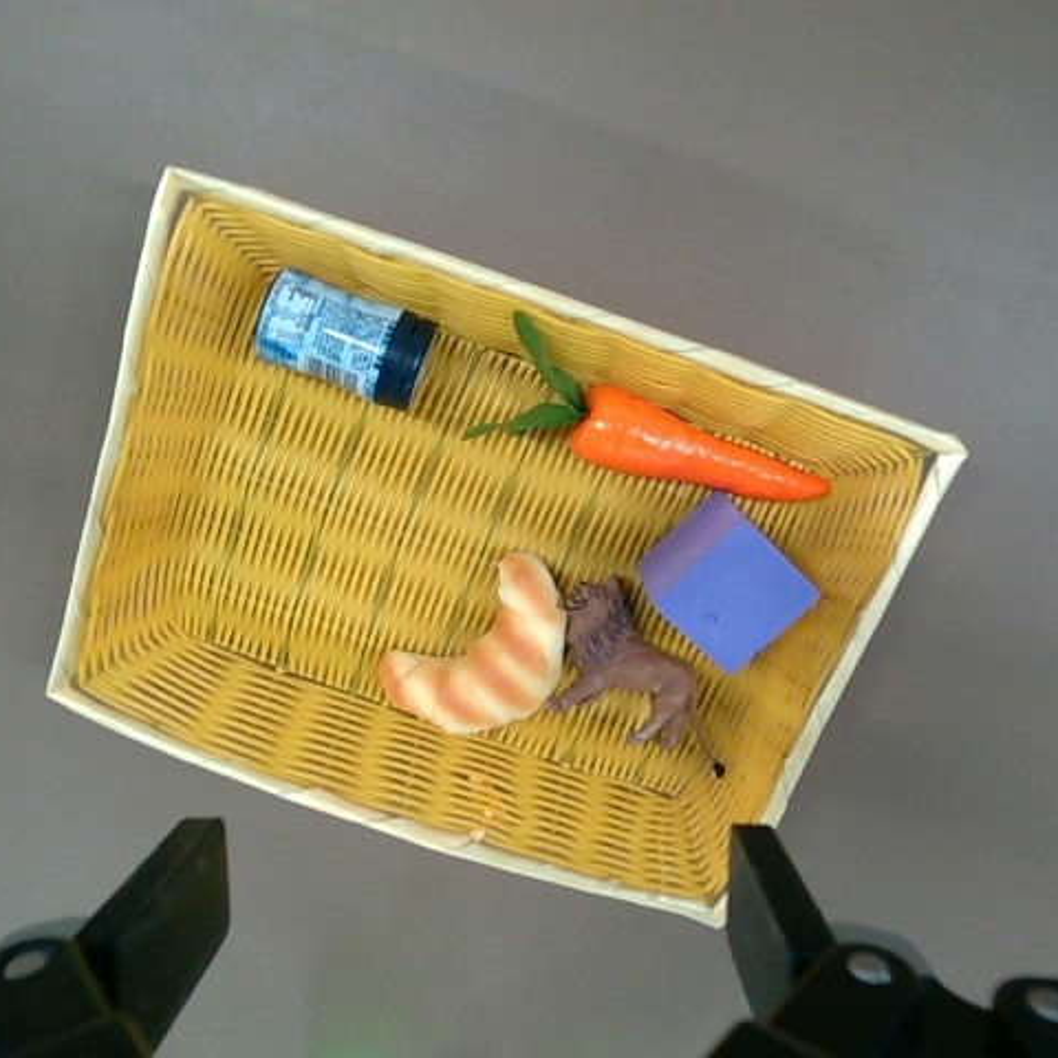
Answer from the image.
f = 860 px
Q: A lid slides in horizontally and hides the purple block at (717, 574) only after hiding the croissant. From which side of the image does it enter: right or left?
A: left
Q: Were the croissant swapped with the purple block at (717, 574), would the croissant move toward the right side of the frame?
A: yes
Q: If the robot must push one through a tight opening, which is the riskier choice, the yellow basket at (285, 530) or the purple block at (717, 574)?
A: the yellow basket
